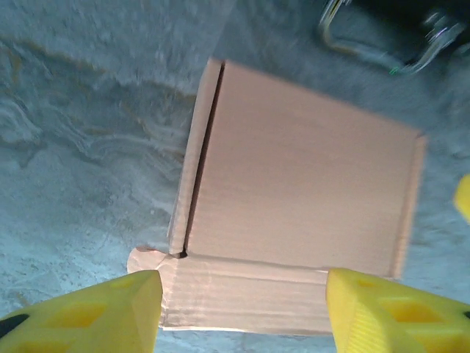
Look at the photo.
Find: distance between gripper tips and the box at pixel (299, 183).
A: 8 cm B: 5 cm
A: 8 cm
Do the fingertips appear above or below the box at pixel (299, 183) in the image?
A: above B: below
B: below
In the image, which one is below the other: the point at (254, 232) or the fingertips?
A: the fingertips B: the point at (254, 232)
A: the fingertips
